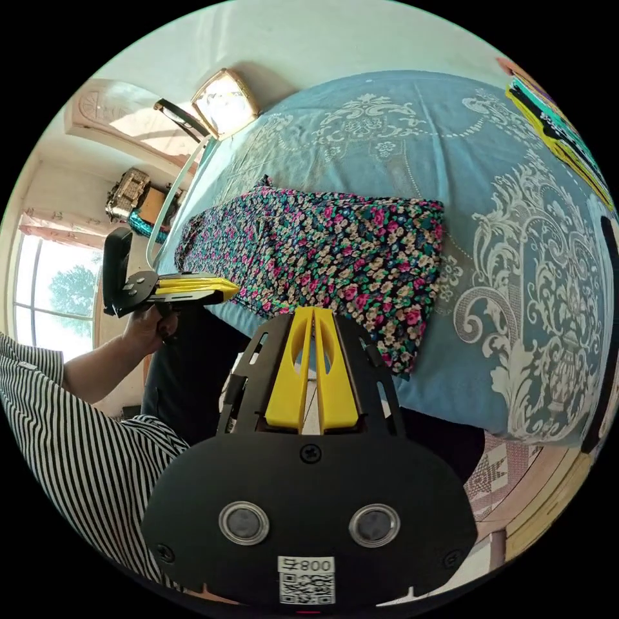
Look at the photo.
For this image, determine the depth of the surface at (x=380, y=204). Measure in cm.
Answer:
approx. 19.8 cm
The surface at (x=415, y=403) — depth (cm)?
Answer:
approx. 17.2 cm
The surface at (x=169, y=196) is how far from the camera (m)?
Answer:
approx. 0.659 m
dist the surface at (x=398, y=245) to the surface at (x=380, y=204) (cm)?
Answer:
approx. 6.2 cm
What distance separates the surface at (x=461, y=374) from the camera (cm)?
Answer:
approx. 14.9 cm
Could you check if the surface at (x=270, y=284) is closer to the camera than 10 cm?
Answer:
no
